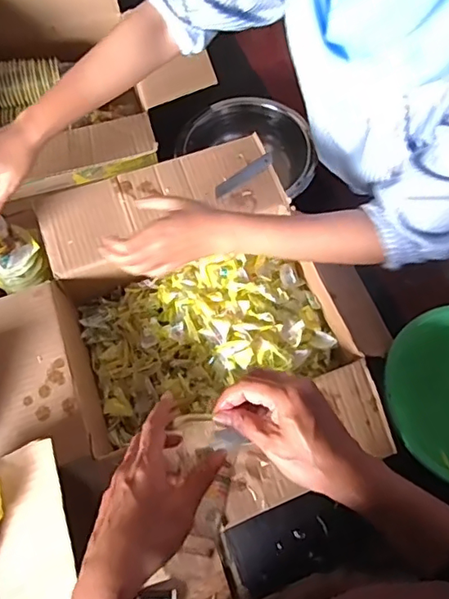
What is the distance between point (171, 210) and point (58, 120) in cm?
16.8

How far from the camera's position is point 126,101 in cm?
90.0

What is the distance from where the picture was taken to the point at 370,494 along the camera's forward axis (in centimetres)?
40.3

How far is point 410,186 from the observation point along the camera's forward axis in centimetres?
51.7

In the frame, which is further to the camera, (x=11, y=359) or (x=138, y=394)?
(x=138, y=394)

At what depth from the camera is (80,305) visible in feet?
2.54

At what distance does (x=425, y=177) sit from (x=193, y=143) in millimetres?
466

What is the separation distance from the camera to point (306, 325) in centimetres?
70.2

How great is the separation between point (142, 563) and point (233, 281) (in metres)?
0.40

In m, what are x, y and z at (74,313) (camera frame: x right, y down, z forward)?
(-0.209, 0.019, 0.730)

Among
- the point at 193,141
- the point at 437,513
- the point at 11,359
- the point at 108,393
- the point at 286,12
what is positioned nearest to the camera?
the point at 437,513

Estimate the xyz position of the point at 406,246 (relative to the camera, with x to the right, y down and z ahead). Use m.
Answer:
(0.192, -0.056, 0.553)

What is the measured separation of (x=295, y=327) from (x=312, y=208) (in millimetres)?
235

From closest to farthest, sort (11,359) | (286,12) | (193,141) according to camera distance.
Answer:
(286,12) → (11,359) → (193,141)

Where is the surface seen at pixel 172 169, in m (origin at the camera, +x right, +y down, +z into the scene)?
(-0.073, -0.184, 0.736)

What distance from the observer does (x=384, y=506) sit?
0.40 m

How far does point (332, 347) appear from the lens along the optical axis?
697mm

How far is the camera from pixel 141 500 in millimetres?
399

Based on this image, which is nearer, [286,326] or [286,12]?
[286,12]

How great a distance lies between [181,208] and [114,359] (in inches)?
10.38

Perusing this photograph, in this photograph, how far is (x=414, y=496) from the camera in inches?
16.17

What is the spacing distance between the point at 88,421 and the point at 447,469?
43.9 centimetres

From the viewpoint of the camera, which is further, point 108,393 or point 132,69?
point 108,393
